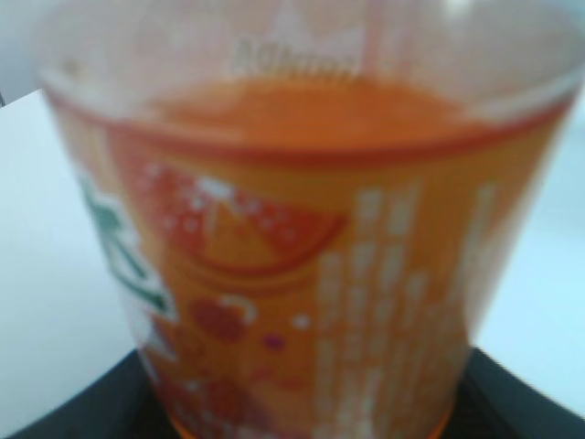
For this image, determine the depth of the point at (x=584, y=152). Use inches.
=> 11.6 inches
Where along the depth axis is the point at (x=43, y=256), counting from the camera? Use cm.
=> 23.7 centimetres
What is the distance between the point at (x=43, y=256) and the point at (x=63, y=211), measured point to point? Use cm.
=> 3.6 centimetres
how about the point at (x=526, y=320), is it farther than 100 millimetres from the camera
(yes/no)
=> yes
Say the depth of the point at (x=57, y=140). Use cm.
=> 32.8 centimetres
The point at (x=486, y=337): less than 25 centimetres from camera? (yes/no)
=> yes
